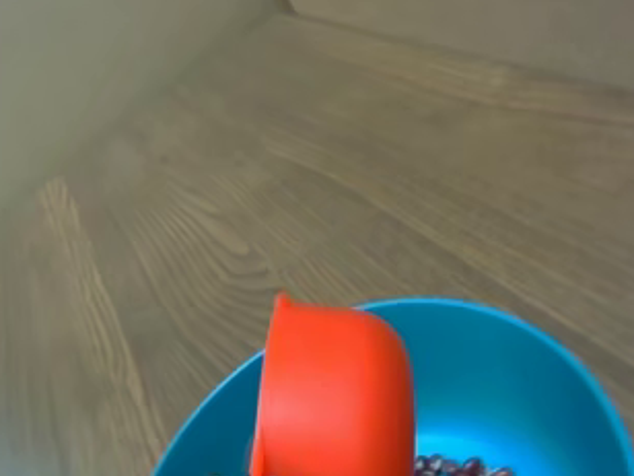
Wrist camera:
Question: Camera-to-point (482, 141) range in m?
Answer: Around 0.495 m.

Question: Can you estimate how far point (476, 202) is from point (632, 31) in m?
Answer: It comes to 0.134 m.

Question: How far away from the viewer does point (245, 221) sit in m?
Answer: Roughly 0.565 m.

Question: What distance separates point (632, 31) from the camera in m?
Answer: About 0.425 m from the camera.

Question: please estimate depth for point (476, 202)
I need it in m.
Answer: 0.446 m or so.

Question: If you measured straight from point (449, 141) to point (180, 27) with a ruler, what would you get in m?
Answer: They're about 0.514 m apart.

